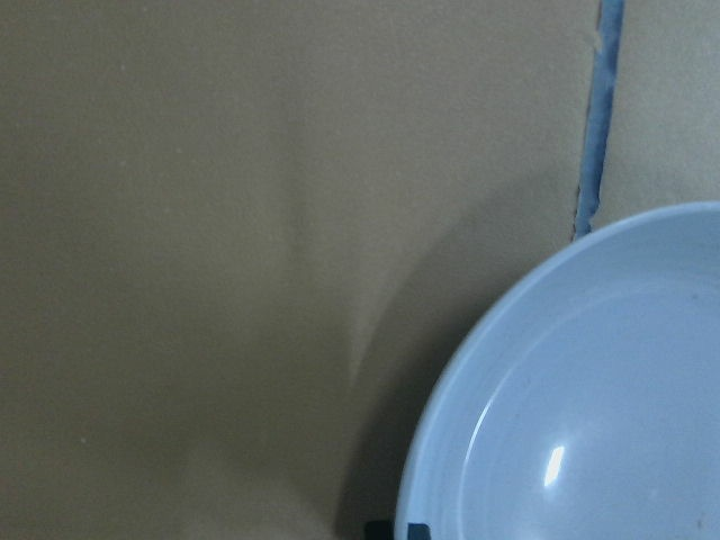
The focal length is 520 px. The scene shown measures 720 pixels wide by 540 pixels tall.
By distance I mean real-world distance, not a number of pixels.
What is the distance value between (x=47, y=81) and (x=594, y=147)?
0.164 m

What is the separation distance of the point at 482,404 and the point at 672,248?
8.0 cm

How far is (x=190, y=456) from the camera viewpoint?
14.3cm

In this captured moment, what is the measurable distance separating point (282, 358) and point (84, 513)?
2.53 inches

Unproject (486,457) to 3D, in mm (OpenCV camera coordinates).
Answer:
(40, 58, 166)

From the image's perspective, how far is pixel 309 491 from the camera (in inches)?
6.09

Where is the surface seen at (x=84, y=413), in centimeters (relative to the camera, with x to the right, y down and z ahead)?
(-7.1, 3.6, 13.4)

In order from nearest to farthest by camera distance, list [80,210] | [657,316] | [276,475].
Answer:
1. [80,210]
2. [276,475]
3. [657,316]

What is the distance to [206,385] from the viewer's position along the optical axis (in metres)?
0.143

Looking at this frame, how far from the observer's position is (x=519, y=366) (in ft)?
0.545

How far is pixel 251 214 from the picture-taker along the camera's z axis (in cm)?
14.4

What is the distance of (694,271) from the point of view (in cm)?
17.5

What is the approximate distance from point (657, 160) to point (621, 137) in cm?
1.8

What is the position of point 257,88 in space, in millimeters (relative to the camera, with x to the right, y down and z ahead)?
(-28, -50, 141)

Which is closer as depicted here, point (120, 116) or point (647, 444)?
point (120, 116)

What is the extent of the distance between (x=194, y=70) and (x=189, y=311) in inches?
2.49

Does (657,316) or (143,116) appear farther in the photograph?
(657,316)

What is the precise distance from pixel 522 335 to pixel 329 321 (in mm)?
61

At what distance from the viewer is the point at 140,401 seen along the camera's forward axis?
13.8 cm

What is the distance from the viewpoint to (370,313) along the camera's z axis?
15.6 cm

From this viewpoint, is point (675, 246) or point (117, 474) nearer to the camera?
point (117, 474)

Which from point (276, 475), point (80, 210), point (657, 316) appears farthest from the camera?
point (657, 316)

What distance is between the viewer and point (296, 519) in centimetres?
15.4
